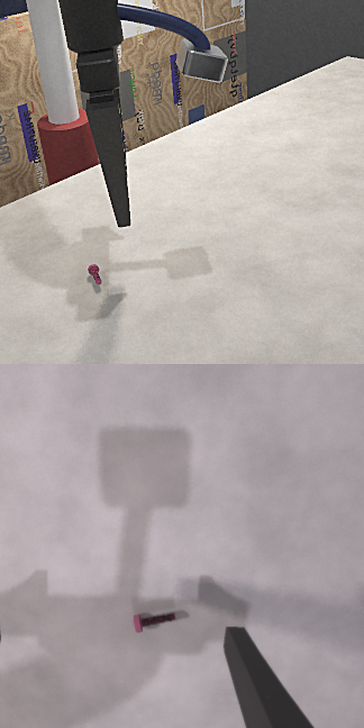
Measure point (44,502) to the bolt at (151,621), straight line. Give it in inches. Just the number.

3.9

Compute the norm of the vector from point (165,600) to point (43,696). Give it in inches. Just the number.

4.6

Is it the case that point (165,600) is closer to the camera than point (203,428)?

no

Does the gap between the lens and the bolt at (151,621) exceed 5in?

yes

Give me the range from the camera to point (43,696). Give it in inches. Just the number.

9.5

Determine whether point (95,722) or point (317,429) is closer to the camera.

point (317,429)

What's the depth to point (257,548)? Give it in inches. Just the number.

8.7

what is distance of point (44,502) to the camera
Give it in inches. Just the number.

7.7

